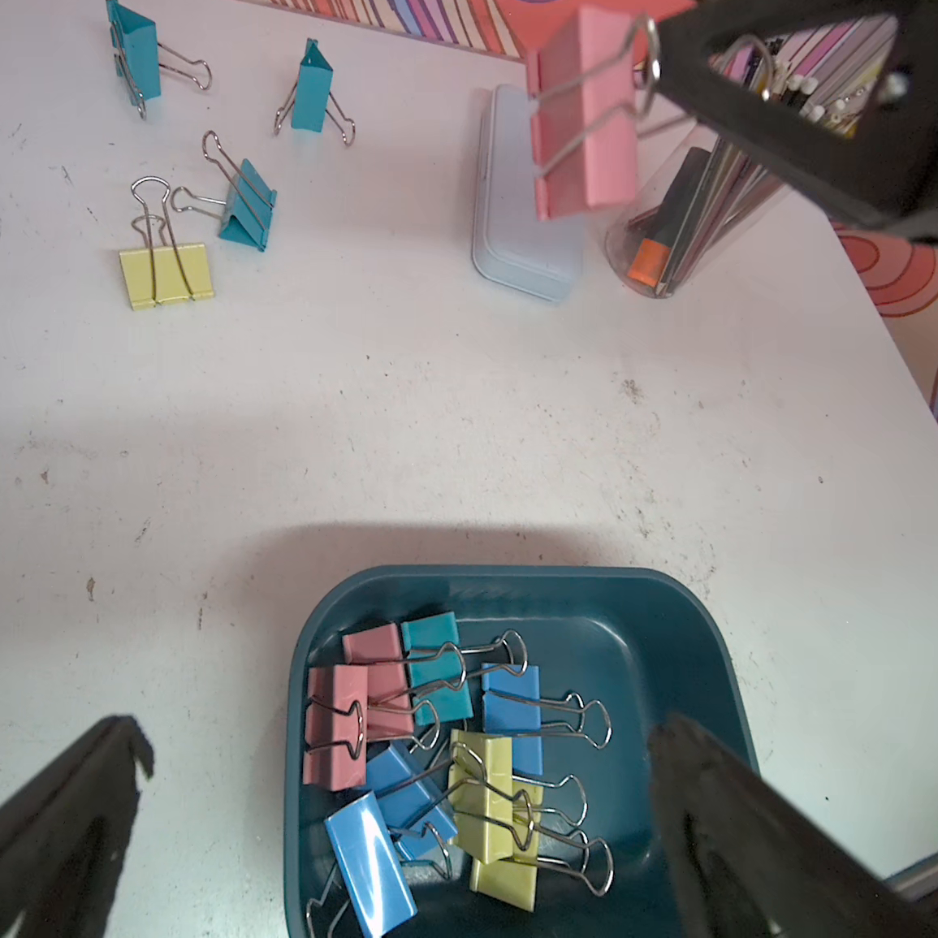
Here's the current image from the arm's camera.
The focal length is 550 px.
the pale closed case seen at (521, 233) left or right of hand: right
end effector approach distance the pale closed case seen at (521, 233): 15 in
